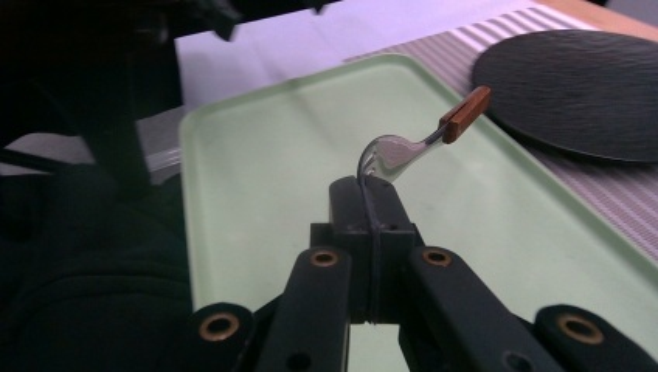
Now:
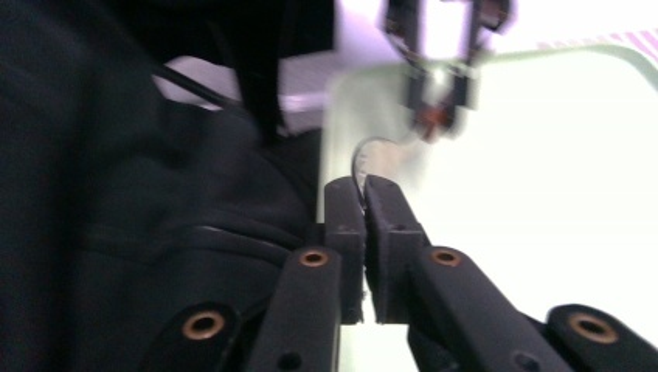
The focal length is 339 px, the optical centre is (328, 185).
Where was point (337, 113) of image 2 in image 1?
[188, 148]
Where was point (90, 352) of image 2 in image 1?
out of view
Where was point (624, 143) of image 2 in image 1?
[412, 119]
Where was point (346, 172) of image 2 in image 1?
[208, 195]
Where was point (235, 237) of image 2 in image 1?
[102, 279]
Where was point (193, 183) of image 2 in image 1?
[46, 246]
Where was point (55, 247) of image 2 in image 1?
out of view
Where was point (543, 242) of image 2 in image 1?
hidden
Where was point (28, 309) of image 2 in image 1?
out of view
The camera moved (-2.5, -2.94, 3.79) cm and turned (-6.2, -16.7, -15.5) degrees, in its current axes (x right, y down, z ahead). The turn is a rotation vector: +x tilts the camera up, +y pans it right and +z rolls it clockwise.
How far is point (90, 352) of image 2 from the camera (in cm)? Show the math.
In image 1: out of view, so can't triangulate
Estimated depth ≈ 18.1 cm
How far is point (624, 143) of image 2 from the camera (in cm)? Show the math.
In image 1: (412, 119)
Lens distortion: small
Corrected for the turn = (412, 119) rotated by (6.2, 16.7, 15.5) degrees = (555, 112)
Parallax in x = 555 − 624 = -69 px
Pixels from centre = 555 − 328 = 227 px
Depth = (focal length × move right − pixels from centre × move ahead) ÷ parallax = (339 × (-2.5) − 227 × 3.79) ÷ (-69) = (-847.5 − 860.33) ÷ (-69) = -1707.83 ÷ (-69) = 24.8 cm
